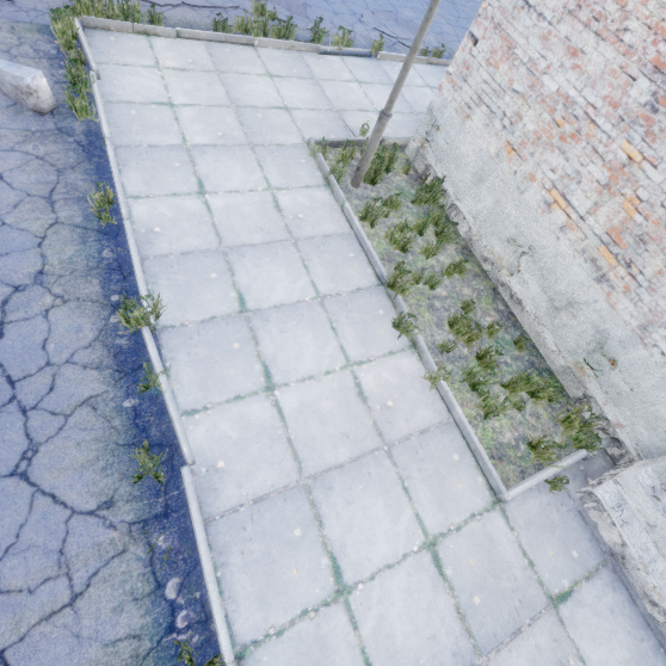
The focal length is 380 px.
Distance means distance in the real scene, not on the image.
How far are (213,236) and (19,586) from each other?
386 cm

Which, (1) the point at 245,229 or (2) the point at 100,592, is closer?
(2) the point at 100,592

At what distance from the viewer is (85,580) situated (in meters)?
3.02

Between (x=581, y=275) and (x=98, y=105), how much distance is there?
23.0ft

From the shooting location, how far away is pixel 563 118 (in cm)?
471

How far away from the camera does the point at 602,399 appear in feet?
16.8

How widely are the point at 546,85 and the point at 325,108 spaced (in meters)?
3.90

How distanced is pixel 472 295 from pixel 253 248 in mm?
3345

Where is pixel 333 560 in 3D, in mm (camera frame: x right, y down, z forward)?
(1, 2097, 3621)

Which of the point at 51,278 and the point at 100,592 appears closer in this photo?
the point at 100,592

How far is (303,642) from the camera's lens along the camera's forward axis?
3270mm

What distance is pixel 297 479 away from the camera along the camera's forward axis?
3859mm

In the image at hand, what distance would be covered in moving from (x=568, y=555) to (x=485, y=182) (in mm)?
5019

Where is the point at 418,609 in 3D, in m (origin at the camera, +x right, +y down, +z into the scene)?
(0.78, 2.54, 3.65)

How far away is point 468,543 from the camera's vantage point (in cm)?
408

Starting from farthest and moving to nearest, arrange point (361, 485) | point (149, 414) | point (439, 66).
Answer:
point (439, 66), point (361, 485), point (149, 414)

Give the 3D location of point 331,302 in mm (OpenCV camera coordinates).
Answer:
(-28, -409, 5016)

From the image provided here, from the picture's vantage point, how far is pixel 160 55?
6.45 metres

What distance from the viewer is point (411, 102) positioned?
8.28m

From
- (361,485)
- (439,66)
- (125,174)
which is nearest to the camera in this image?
(361,485)

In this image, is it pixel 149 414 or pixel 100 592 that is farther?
pixel 149 414

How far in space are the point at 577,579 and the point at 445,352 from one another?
2774mm

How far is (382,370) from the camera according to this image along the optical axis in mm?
4762
